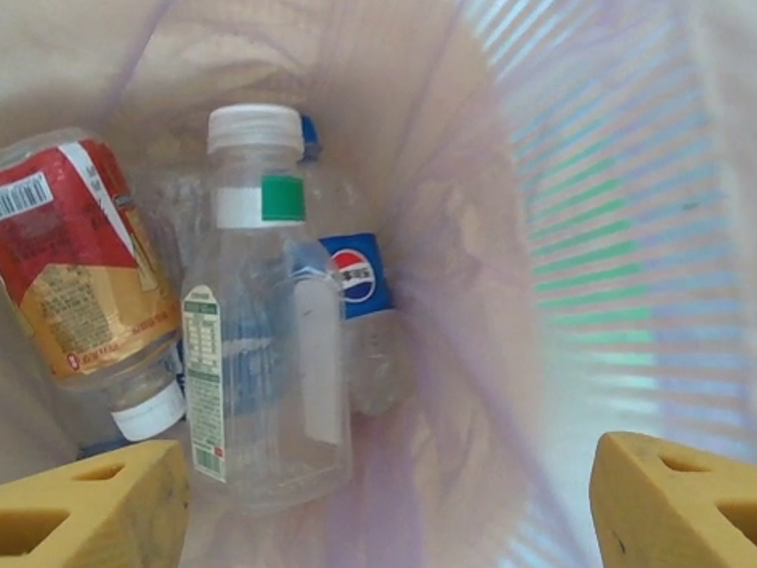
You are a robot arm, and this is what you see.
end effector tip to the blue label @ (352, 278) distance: 8.5 inches
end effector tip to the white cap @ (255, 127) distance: 7.6 inches
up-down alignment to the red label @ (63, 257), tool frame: down 1.6 inches
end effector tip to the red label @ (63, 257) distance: 7.7 inches
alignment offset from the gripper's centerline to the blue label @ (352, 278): left 0.6 inches and down 3.2 inches
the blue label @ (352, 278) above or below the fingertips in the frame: above
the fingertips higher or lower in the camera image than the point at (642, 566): higher
